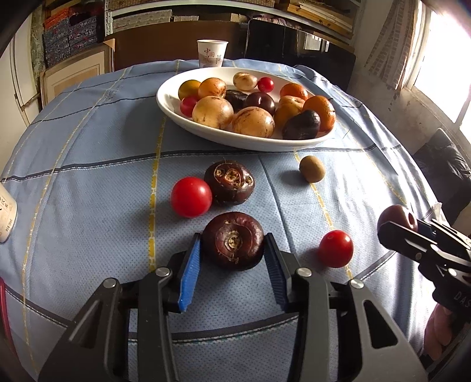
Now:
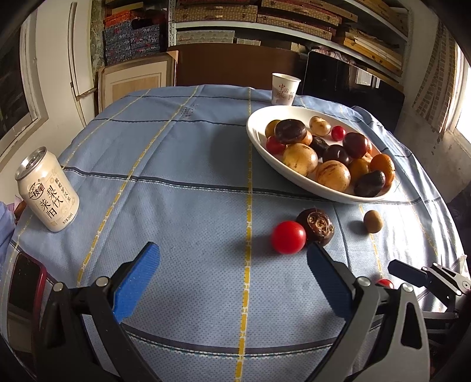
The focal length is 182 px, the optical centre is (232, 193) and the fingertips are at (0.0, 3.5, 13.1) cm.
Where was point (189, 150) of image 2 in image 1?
[105, 130]
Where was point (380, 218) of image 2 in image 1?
[321, 163]
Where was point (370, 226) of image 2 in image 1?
[309, 174]
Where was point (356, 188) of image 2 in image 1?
[284, 133]
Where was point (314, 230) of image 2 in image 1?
[223, 184]
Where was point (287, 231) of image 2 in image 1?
[186, 189]
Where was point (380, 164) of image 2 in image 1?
[313, 106]
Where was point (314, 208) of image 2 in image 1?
[224, 160]
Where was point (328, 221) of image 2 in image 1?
[244, 172]
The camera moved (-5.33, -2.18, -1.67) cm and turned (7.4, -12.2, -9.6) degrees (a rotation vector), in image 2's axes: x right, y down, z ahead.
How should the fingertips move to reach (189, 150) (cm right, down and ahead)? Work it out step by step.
Same point in image 1: (105, 130)
Lens distortion: too large to triangulate
Depth ≈ 25.3 cm
Right of the camera ≈ -6.3 cm
Down from the camera ≈ -6.3 cm
From the fingertips = (right, down, depth) − fingertips = (-6.3, -6.3, 25.3) − (0.0, 3.5, 13.1) = (-6.3, -9.8, 12.2) cm
If I closed now, would that point be between the fingertips? no
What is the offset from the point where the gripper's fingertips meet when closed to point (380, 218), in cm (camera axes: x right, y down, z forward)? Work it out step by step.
Same point in image 1: (321, 163)
Lens distortion: too large to triangulate
Depth ≈ 16.2 cm
Right of the camera ≈ 17.7 cm
Down from the camera ≈ 2.9 cm
From the fingertips = (right, down, depth) − fingertips = (17.7, 2.9, 16.2) − (0.0, 3.5, 13.1) = (17.7, -0.6, 3.1) cm
If I closed now, would that point be between the fingertips? no
